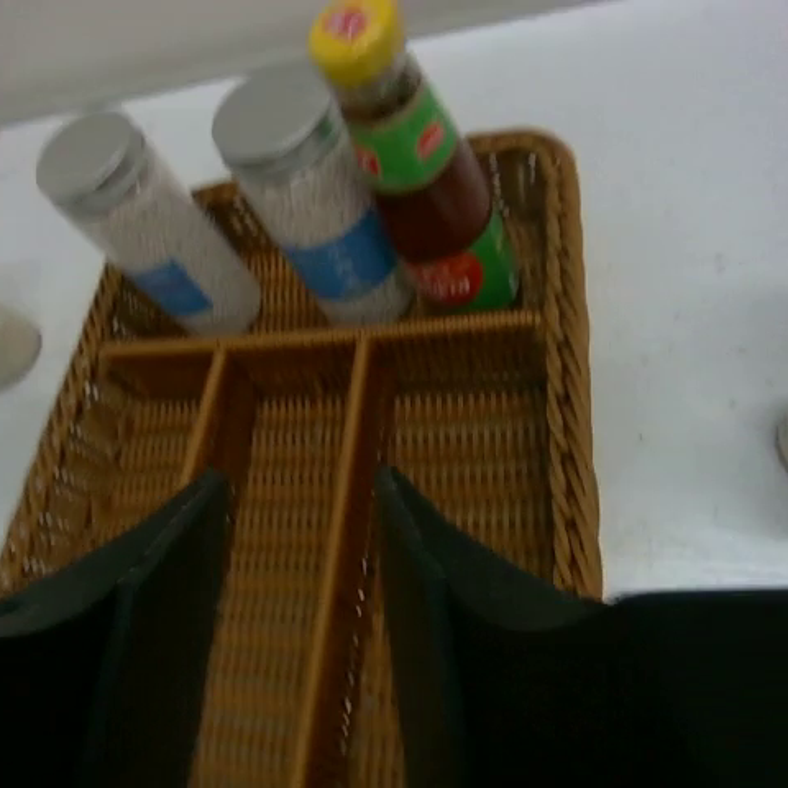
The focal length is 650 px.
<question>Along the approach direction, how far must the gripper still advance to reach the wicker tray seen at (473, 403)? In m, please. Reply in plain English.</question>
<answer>In the gripper's forward direction, the gap from the tips to the wicker tray seen at (473, 403) measures 0.136 meters.</answer>
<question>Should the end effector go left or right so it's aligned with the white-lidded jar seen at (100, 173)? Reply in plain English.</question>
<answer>Relative to the gripper, the white-lidded jar seen at (100, 173) is on the left.</answer>
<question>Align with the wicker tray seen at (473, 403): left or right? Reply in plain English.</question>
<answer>Compared with the jaws, the wicker tray seen at (473, 403) is off to the right.</answer>
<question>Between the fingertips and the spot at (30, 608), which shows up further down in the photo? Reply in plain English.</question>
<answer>In the photo, the spot at (30, 608) appears further down.</answer>
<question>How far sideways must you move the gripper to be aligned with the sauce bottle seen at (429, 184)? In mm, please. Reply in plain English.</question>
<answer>The side offset from the fingertips to the sauce bottle seen at (429, 184) works out to 49 millimeters to the right.</answer>
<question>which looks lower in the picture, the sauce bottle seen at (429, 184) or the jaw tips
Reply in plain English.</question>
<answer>In the picture, the jaw tips appear lower than the sauce bottle seen at (429, 184).</answer>
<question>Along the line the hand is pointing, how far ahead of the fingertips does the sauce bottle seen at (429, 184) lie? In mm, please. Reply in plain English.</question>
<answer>The sauce bottle seen at (429, 184) lies ahead of the gripper tips, along the gripper axis, by 150 millimeters.</answer>
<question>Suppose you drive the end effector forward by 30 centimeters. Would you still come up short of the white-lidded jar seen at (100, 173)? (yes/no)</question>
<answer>no</answer>
